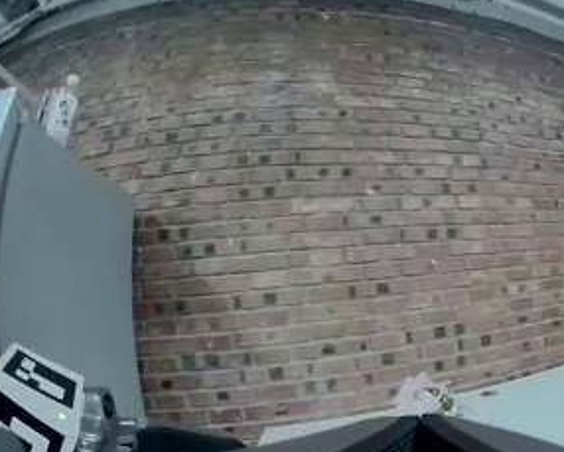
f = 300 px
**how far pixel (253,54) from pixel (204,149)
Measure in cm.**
Around 44.4 cm.

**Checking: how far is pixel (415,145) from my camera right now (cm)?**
Maybe 101.8 cm.

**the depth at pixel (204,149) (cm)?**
About 112.2 cm from the camera.

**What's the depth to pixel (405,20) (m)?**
I'd estimate 1.200 m.

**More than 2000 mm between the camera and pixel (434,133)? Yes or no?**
no

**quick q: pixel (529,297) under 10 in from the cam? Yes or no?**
no

